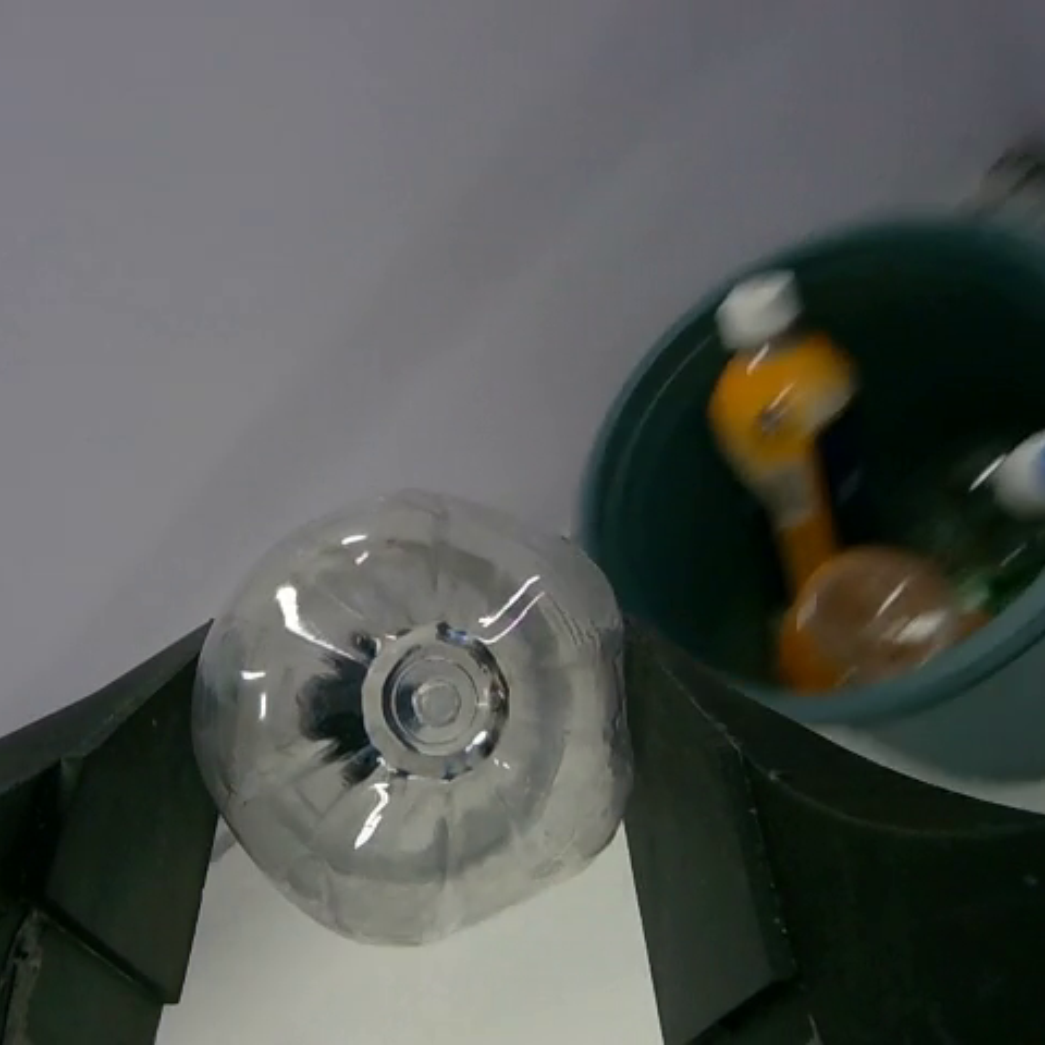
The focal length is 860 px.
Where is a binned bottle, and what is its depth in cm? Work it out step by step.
Position in the image: (865, 619)
Opposite edges: (780, 668), (939, 573)
Size in pixels = √((939 - 780)² + (668 - 573)²) = 185 px
True size ≈ 8.2 cm
Depth = focal length × true size / size in pixels = 860 × 8.2 / 185 = 38.1 cm
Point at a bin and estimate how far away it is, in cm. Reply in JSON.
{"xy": [972, 736], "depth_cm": 36.5}
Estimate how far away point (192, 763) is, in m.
0.12
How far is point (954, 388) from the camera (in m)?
0.42
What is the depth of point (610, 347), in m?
0.67
